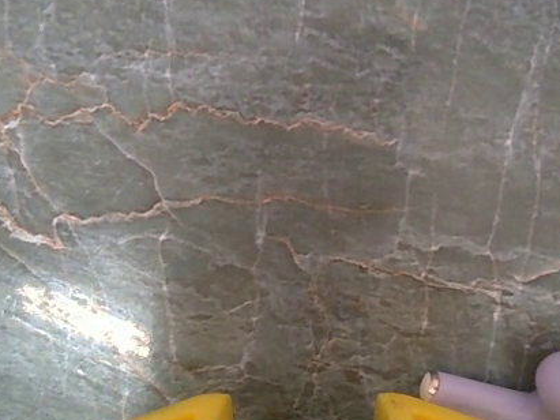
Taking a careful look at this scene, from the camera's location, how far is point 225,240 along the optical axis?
9.0 centimetres

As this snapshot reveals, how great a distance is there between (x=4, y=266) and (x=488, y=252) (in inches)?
3.25

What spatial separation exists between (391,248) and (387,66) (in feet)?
0.097

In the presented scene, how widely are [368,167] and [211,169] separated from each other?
0.084 feet

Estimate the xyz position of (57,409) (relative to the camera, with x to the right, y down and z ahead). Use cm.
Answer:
(-4.1, 3.7, 9.8)

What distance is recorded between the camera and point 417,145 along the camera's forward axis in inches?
3.33

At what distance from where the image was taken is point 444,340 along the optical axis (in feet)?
0.296

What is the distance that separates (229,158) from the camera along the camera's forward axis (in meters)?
0.087

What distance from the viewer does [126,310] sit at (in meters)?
0.094

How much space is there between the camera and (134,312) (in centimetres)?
9.4

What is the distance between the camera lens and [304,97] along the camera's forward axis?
0.085 m

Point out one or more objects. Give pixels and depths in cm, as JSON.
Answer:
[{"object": "bench", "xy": [269, 139], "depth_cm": 8.6}]

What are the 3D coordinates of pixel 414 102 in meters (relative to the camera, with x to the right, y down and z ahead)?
(0.021, -0.017, 0.083)

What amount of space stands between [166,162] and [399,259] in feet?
0.137

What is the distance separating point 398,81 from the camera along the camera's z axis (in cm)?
8.3
